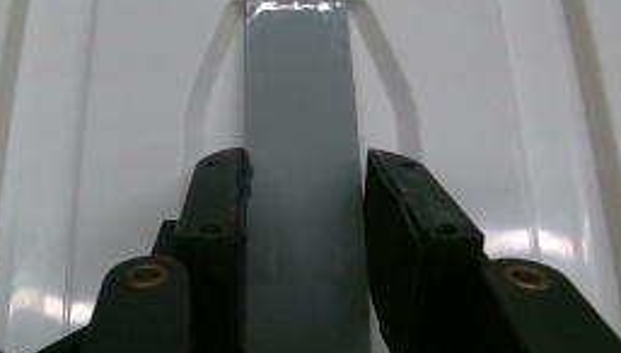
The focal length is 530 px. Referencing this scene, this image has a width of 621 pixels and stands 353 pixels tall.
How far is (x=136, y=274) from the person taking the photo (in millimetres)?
70

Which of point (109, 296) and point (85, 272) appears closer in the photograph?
point (109, 296)

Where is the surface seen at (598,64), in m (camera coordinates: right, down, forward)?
(0.066, -0.026, 0.127)

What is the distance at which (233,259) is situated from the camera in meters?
0.075

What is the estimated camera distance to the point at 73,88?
12.0cm

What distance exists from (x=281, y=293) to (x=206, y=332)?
22mm

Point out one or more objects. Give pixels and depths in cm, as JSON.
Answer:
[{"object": "lid", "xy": [51, 122], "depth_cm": 11.5}, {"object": "grey handle", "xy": [298, 85], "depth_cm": 11.7}]

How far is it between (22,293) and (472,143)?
0.100 metres

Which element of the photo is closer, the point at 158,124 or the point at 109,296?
the point at 109,296

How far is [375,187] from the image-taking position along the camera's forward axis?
0.320 ft

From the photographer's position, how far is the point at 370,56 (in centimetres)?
13.0

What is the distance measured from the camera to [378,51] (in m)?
0.131

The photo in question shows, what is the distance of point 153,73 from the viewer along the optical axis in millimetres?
123

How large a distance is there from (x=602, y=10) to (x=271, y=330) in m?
0.112

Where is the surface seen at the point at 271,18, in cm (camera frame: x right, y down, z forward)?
(-0.9, -3.8, 12.5)

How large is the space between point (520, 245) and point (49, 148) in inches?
4.09

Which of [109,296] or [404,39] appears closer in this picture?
[109,296]

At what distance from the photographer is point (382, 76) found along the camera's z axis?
128mm
